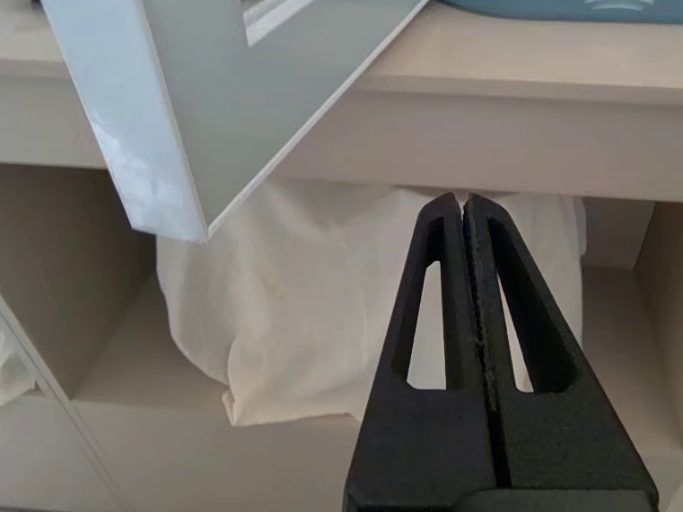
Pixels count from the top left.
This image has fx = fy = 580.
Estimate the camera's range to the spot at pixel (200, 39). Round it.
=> Roughly 9 in from the viewpoint.
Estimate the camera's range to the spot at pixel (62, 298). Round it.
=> Roughly 32 in from the viewpoint.
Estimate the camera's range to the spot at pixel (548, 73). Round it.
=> Roughly 16 in from the viewpoint.
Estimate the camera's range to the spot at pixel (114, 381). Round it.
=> Roughly 33 in from the viewpoint.
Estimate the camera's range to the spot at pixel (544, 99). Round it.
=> Roughly 16 in from the viewpoint.
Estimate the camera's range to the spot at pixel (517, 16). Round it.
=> Roughly 19 in from the viewpoint.
